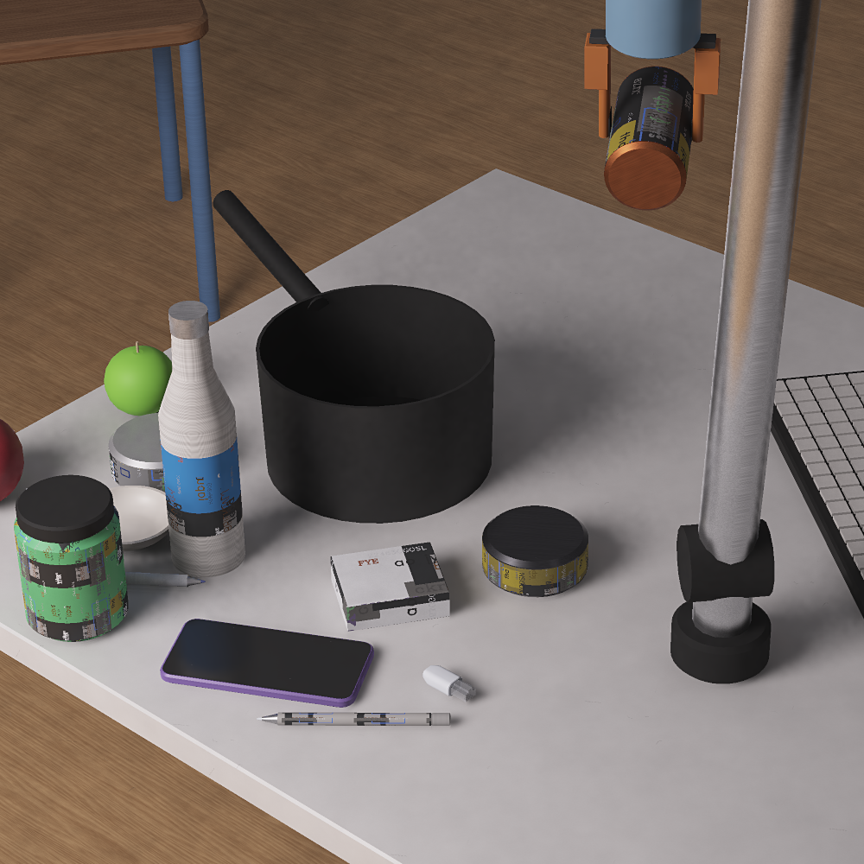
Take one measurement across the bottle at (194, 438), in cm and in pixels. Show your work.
Real size ≈ 5.9 cm
Edge pixels: (160, 442), (236, 435)
Size in the image = √((236 - 160)² + (442 - 435)²) = 76 px
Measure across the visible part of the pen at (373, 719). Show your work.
Real size ≈ 14.3 cm
Edge pixels: (257, 719), (450, 719)
Size in the image = 450 - 257 = 193 px
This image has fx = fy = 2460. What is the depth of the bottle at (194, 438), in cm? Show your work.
Distance from the camera = focal length · real size / size in the image = 2460 · 5.9 / 76 = 191.0 cm
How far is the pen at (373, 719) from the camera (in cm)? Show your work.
Distance from the camera = focal length · real size / size in the image = 2460 · 14.3 / 193 = 182.3 cm
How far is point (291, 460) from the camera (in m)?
2.041
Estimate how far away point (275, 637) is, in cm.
190.2
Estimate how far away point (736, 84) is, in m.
4.150
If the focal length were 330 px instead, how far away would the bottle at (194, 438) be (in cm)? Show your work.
Distance from the camera = focal length · real size / size in the image = 330 · 5.9 / 76 = 25.6 cm
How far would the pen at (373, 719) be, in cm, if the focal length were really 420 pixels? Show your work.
Distance from the camera = focal length · real size / size in the image = 420 · 14.3 / 193 = 31.1 cm
